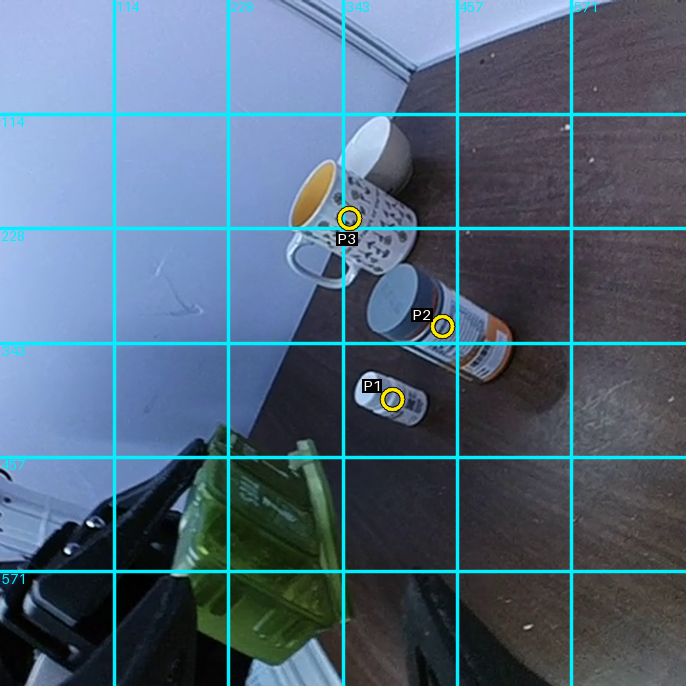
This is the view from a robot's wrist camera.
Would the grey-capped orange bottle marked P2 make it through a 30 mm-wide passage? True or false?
false

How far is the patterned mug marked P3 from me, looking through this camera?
I'd say 477 mm.

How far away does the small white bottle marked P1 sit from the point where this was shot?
Roughly 392 mm from the viewpoint.

